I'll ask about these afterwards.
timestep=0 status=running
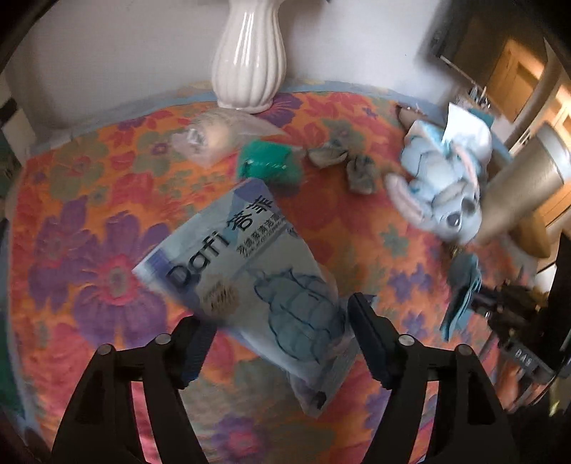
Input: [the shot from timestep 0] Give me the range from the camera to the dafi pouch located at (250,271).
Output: 3.7 inches.
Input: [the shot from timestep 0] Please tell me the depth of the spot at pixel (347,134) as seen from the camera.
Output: 9.9 inches.
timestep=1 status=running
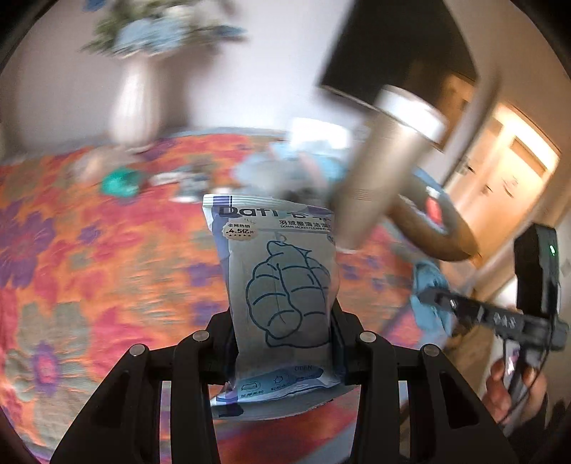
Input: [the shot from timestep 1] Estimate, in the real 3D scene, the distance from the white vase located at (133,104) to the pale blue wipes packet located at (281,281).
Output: 13.2 inches.
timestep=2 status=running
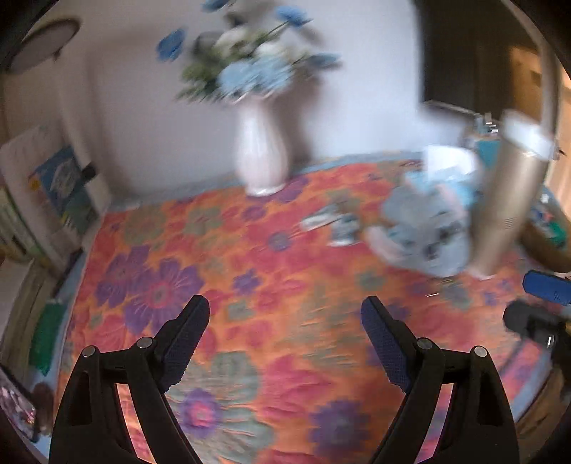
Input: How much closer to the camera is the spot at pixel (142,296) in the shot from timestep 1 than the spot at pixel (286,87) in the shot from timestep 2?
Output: 4.0 inches.
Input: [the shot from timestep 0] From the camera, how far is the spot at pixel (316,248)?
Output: 6.7 inches.
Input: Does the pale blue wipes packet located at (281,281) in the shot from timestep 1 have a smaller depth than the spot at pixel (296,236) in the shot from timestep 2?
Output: Yes.
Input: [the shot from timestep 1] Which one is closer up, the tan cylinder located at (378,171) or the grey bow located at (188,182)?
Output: The tan cylinder.
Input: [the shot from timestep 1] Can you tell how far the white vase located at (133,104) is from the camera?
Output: 8.7 inches.
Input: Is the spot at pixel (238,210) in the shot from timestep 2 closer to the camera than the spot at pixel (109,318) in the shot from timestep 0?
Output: No.
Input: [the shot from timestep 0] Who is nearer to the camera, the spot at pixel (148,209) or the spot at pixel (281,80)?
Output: The spot at pixel (148,209).
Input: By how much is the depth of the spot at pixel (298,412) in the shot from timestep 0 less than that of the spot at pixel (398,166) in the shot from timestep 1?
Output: 3.3 inches.
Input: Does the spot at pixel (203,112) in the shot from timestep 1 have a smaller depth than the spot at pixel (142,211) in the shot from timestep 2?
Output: No.
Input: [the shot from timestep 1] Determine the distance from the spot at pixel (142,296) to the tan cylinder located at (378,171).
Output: 9.9 inches.
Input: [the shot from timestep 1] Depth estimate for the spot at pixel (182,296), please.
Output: 6.5 inches.
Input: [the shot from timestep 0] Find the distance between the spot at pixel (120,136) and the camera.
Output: 7.3 inches.
